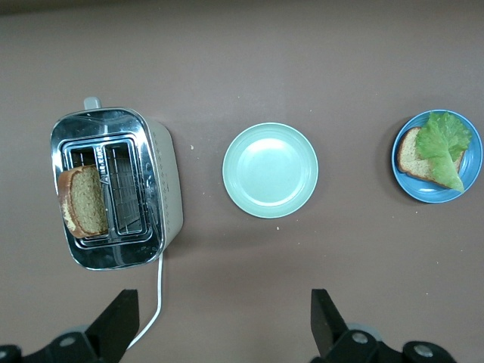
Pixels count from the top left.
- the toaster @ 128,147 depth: 43.6 centimeters.
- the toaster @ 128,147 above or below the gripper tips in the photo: Above.
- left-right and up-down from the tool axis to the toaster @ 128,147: Left 16.3 centimeters; up 9.4 centimeters.
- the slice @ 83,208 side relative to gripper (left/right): Left.
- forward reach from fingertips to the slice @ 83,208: 25.6 centimeters.
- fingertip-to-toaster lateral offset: Left 16.3 centimeters.
